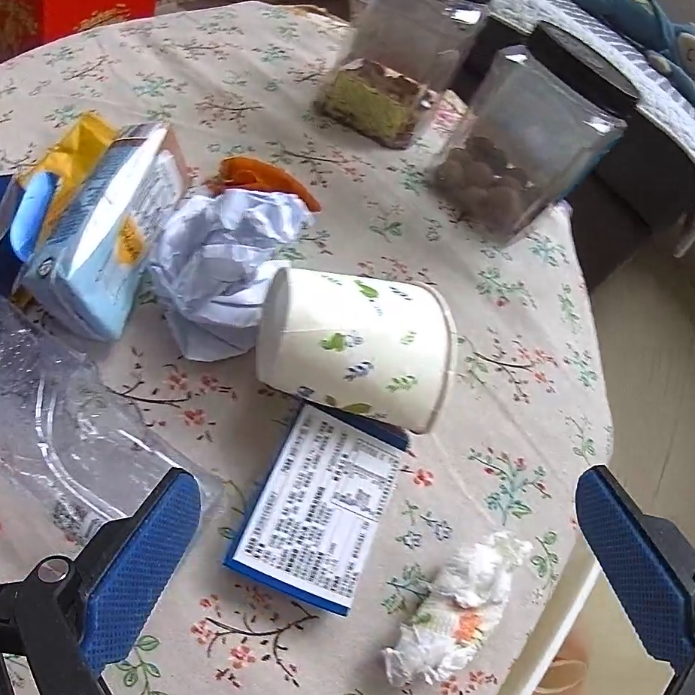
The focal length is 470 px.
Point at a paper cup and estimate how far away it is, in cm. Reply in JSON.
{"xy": [361, 343], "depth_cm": 19.4}
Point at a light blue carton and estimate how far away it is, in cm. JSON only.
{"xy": [105, 245], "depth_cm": 17.9}
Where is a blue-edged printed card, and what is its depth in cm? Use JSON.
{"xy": [323, 508], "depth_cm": 19.0}
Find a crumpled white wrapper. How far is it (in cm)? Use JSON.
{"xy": [459, 606], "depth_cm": 18.2}
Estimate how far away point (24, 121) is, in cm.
24.0
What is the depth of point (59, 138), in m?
0.247
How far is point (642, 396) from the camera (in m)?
0.749
